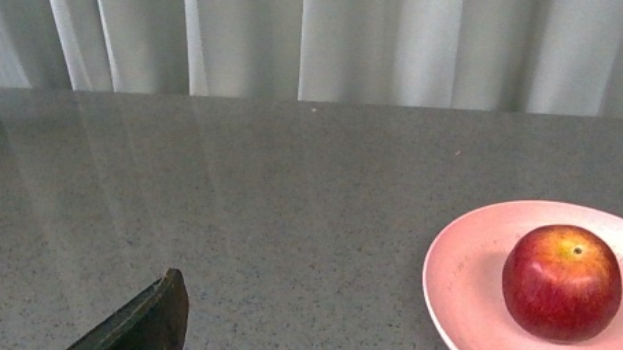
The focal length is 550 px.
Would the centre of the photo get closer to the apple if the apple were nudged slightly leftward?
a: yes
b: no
a

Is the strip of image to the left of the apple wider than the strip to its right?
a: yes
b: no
a

